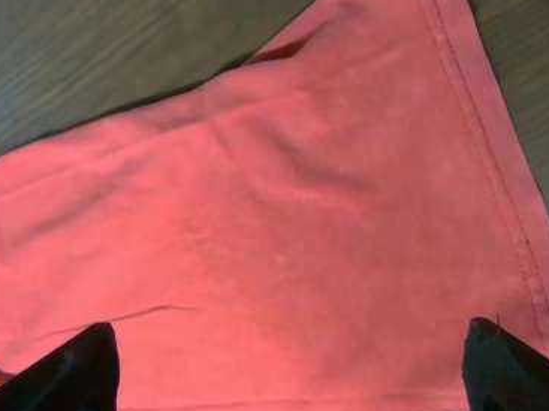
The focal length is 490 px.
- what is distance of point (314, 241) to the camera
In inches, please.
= 10.0
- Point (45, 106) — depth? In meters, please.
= 0.305
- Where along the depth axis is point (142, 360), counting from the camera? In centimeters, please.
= 31.8
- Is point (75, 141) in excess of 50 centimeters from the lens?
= No.
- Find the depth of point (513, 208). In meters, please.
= 0.214
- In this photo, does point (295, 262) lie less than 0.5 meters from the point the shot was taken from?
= Yes.
